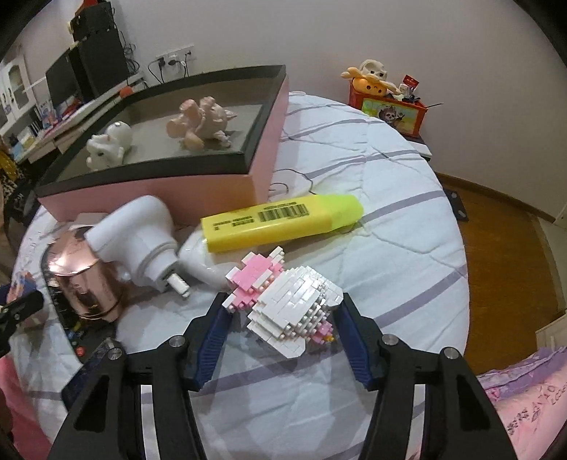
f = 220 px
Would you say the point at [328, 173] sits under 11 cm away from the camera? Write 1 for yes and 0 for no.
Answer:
0
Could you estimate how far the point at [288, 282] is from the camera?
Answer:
About 9.7 cm
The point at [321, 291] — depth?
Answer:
About 9.6 cm
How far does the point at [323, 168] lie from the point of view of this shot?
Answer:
About 18.4 cm
